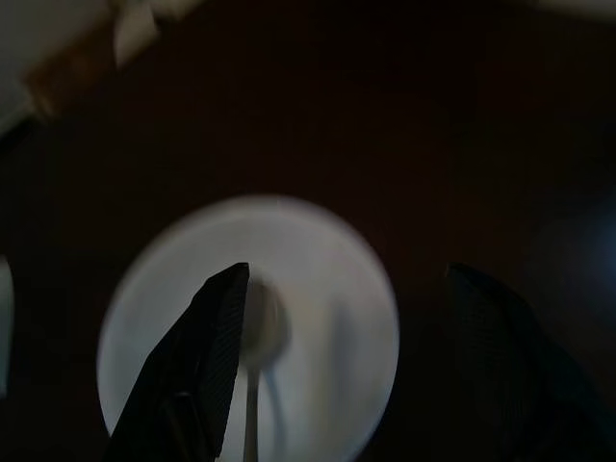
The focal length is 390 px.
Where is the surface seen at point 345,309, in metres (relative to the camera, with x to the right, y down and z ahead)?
(0.019, 0.042, 0.198)

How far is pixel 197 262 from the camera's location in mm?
218

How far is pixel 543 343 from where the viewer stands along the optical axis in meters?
0.07

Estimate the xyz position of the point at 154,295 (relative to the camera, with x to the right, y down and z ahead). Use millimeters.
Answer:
(-84, 38, 212)

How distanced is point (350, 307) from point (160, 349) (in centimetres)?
13.2

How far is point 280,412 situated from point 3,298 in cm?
19.9

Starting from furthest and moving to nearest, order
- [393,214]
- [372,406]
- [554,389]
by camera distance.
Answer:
[393,214] > [372,406] > [554,389]

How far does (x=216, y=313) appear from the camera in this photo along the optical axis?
0.08 metres

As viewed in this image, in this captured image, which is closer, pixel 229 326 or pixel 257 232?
pixel 229 326

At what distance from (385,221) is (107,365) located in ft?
0.57

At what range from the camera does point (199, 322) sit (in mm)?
80

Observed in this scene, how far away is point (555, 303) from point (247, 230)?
173mm

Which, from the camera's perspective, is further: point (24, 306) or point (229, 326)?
point (24, 306)

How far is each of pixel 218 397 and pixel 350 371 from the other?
0.12m

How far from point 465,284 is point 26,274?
0.28m

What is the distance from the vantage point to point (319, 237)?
0.21 meters

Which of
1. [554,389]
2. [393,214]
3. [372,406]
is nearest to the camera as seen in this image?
[554,389]

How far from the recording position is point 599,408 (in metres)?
0.06

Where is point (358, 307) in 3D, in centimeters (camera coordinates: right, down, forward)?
(2.5, 4.1, 19.4)

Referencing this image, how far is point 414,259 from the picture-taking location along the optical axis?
22.9 cm

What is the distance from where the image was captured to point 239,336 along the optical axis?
0.328 feet

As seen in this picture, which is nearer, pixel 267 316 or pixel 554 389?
pixel 554 389

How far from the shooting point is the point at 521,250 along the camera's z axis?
0.23 metres
